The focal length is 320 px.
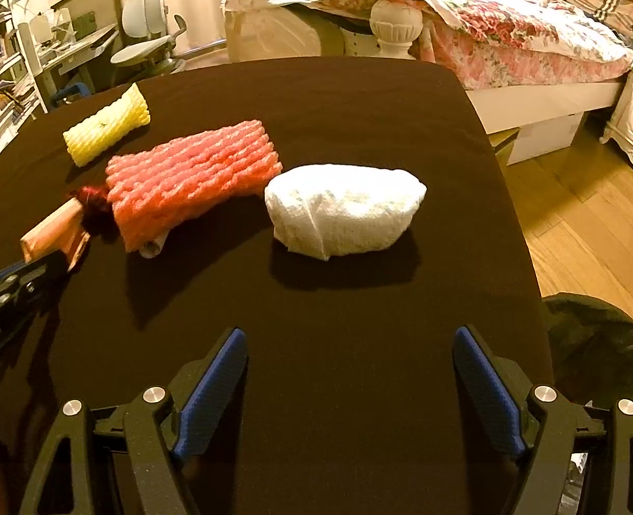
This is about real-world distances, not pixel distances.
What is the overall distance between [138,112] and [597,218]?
1.385 m

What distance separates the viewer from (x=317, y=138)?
0.659 feet

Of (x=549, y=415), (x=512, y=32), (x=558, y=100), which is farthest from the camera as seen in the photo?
(x=558, y=100)

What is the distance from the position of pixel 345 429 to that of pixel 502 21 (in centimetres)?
78.1

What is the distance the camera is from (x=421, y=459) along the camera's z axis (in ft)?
0.290

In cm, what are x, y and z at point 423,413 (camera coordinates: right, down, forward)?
(3.7, 5.6, 9.8)

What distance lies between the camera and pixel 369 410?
102 mm

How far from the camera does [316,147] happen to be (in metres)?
0.194

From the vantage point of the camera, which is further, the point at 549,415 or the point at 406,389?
the point at 406,389

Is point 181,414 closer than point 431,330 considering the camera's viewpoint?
Yes

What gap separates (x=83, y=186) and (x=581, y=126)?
76.22 inches

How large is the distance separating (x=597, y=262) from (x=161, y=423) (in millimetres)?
1186

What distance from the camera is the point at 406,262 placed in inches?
5.38

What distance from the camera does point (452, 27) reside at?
41.4 centimetres

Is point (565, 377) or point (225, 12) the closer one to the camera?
point (565, 377)

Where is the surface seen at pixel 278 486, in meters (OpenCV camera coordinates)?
(-0.015, 0.079, 0.088)

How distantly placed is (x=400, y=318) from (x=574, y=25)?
136.1 cm

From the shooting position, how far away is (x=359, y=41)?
0.591 metres

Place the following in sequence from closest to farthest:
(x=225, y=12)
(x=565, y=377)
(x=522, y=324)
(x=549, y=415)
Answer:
(x=549, y=415) < (x=522, y=324) < (x=565, y=377) < (x=225, y=12)

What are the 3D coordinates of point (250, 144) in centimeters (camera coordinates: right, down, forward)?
(-3.4, -5.5, 14.8)

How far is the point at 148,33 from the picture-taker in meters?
1.605

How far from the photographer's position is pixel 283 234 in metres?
0.135

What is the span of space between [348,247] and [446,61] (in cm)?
57.9
